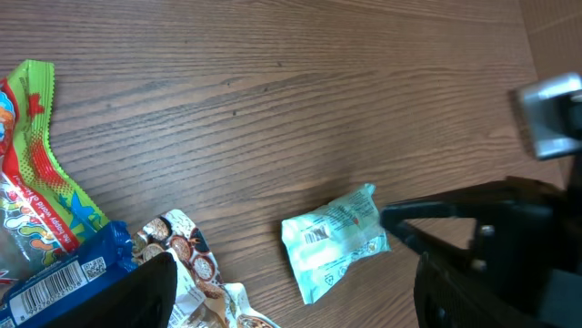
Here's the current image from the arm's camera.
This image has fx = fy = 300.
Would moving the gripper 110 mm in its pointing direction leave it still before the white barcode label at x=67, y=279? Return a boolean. False
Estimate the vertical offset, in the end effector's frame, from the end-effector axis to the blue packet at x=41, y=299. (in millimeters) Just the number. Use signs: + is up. -71
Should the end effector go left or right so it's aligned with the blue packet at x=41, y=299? left
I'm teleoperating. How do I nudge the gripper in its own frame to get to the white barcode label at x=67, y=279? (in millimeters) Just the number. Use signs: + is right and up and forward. -134, -66, 56
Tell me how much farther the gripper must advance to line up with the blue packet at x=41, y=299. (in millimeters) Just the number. 46
